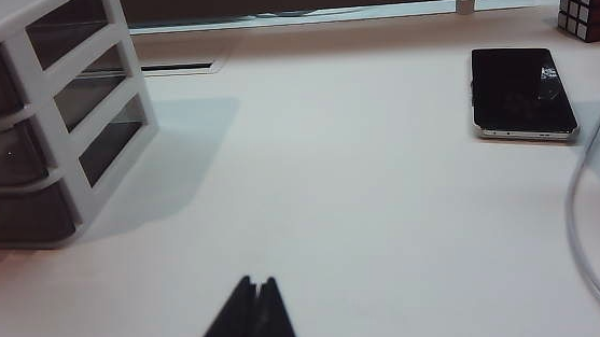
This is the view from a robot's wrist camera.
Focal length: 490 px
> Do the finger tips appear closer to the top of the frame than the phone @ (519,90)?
no
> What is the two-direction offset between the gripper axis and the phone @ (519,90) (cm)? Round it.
right by 20 centimetres, down by 14 centimetres
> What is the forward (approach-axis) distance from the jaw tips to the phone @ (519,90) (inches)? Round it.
13 inches
